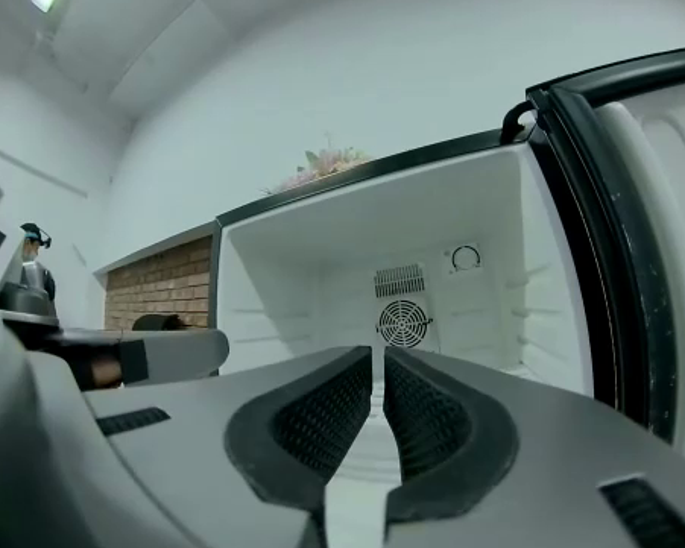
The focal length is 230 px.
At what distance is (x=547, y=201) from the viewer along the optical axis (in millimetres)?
137

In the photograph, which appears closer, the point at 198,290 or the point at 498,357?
the point at 498,357

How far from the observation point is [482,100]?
1.443 feet

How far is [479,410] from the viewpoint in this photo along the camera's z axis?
0.055 m

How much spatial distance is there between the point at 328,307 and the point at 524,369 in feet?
1.172

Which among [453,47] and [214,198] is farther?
[214,198]

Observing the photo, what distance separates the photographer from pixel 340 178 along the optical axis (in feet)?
0.751

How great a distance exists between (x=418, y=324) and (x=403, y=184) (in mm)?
258

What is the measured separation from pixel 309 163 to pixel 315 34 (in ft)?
3.427

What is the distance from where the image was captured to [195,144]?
971mm

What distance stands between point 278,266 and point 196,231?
0.728m

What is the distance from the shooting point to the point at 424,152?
0.189m

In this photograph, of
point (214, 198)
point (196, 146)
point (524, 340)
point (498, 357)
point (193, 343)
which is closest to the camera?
point (193, 343)

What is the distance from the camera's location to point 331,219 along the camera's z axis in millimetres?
275

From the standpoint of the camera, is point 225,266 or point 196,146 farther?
point 196,146

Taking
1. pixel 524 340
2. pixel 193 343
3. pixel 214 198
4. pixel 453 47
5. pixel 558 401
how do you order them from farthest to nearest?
pixel 214 198 > pixel 453 47 > pixel 524 340 > pixel 193 343 > pixel 558 401

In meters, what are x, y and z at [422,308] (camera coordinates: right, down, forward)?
(0.137, 0.063, 0.383)

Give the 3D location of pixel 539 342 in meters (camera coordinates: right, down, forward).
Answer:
(0.212, 0.084, 0.198)

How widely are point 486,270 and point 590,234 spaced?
0.258 metres

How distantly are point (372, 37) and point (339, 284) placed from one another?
965 mm

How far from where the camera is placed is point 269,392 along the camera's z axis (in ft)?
0.234

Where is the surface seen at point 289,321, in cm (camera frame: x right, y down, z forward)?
(-9.5, 8.4, 41.4)

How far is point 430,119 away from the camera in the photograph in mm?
500
